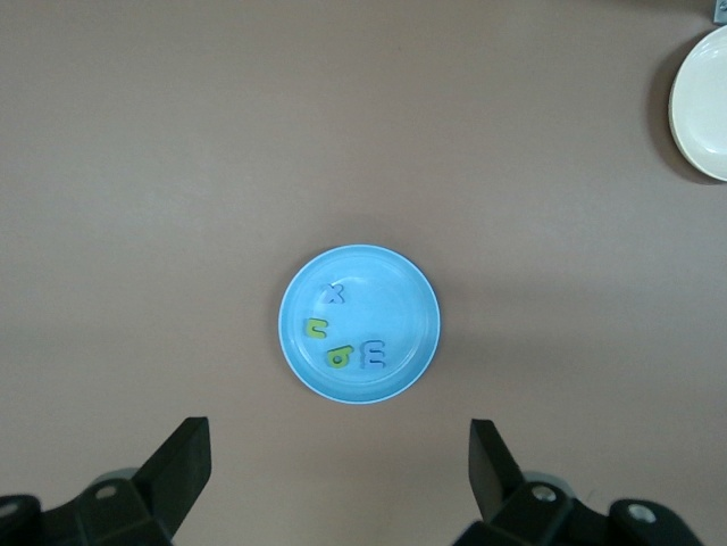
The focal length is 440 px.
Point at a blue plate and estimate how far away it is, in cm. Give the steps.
Location: (359, 309)
Endpoints: (278, 324), (439, 324)
Size in pixels = 439 - 278 = 161 px
Physical size ~ 19.9 cm
Depth = focal length * physical size / size in pixels = 440 * 19.9 / 161 = 54.4 cm
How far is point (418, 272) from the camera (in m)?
0.543
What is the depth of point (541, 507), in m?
0.099
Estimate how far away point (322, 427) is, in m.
0.578
